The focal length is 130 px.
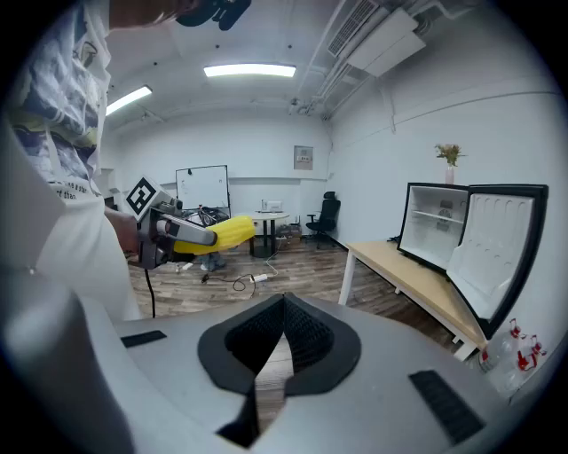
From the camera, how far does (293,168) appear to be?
9.069ft

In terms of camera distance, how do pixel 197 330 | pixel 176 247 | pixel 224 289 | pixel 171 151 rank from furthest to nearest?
pixel 171 151
pixel 224 289
pixel 176 247
pixel 197 330

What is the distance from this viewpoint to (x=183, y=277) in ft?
4.92

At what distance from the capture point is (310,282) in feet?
5.37

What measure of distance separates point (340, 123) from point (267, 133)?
1528mm

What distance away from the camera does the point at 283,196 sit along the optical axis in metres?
2.89

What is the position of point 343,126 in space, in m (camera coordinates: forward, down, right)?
(2.180, -2.053, 1.156)

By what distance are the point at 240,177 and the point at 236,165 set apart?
269 millimetres

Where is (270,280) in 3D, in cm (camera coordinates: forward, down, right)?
(165.3, 66.1, -18.8)

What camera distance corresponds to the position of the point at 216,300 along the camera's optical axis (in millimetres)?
1255

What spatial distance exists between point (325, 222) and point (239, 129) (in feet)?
8.81

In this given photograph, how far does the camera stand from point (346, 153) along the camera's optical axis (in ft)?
7.37

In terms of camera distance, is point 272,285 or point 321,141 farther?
point 321,141

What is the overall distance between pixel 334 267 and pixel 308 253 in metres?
0.58

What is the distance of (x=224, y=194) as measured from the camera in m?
2.47

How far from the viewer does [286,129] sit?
251.6cm

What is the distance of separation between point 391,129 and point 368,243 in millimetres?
1621

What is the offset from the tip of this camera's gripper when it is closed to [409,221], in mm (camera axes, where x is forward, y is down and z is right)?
(594, -105, 828)

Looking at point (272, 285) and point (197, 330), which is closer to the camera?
point (197, 330)

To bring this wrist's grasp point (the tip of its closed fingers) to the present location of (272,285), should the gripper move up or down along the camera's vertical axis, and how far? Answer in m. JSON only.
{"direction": "down", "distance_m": 0.632}

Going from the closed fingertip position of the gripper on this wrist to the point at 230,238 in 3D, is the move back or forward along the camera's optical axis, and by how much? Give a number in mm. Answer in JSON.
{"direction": "forward", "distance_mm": 110}

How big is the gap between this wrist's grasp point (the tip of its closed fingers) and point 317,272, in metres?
1.88

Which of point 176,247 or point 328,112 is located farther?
point 328,112

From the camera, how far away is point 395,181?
136.7cm

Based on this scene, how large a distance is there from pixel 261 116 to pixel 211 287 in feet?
10.67

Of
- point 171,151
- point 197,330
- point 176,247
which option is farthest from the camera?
point 171,151

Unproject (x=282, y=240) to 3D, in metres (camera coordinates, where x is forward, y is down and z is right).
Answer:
(2.750, 0.241, -0.048)
